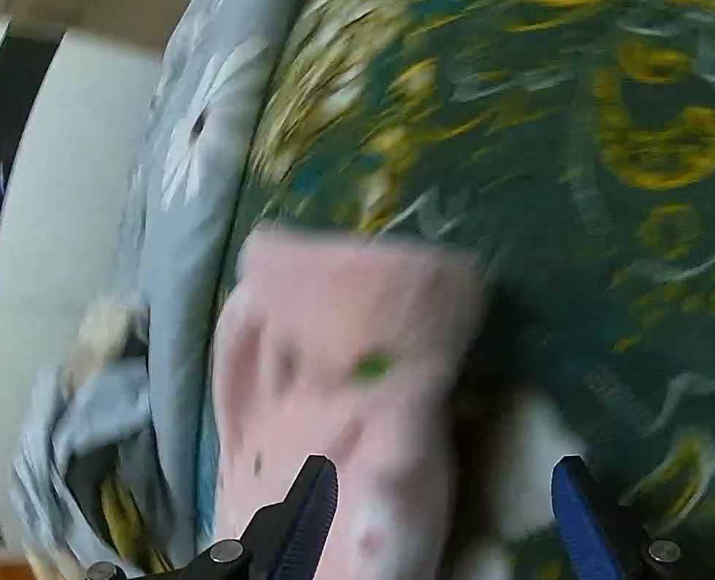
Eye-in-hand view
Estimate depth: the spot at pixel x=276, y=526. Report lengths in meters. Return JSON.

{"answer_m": 0.087}

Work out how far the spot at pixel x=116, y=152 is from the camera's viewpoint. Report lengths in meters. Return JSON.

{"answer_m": 1.397}

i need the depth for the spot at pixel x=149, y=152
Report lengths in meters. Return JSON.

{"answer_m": 0.928}

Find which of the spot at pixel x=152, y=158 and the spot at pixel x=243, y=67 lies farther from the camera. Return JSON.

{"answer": "spot at pixel x=152, y=158"}

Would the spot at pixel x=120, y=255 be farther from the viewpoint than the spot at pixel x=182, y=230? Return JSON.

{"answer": true}

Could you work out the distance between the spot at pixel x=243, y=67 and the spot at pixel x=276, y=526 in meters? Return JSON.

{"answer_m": 0.424}

